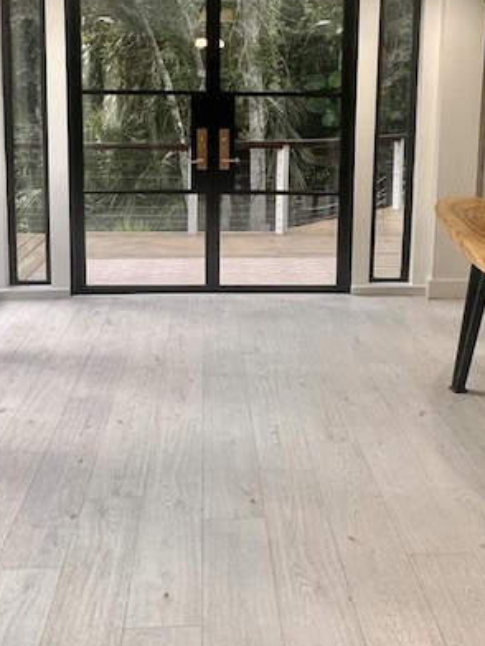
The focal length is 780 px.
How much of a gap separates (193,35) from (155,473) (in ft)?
10.7

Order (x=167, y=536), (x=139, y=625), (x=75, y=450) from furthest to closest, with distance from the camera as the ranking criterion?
1. (x=75, y=450)
2. (x=167, y=536)
3. (x=139, y=625)

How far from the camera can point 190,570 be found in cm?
244

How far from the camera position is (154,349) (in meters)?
4.39

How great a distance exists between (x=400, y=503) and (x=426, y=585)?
46 centimetres

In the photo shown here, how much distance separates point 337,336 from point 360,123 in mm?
1577

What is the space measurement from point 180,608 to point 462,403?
1858 mm

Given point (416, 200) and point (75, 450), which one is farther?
point (416, 200)

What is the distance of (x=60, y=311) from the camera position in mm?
5147

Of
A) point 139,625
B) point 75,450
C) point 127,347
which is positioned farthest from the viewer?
point 127,347

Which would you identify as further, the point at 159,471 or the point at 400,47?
the point at 400,47

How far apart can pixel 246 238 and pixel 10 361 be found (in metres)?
1.98

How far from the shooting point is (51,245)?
5.34 metres

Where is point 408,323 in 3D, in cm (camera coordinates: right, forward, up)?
(105, 492, 1)

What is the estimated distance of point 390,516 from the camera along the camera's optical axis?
272cm

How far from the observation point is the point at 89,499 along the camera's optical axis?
284cm

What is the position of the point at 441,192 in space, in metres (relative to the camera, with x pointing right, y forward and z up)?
(1.36, 5.23, 0.90)

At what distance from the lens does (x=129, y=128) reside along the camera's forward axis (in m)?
5.24

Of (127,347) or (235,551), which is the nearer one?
(235,551)

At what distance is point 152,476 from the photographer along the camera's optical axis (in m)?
2.99

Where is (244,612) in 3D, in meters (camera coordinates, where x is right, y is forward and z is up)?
(0.01, 2.26, -0.78)

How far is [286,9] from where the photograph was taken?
5090mm

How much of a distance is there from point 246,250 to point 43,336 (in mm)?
1621
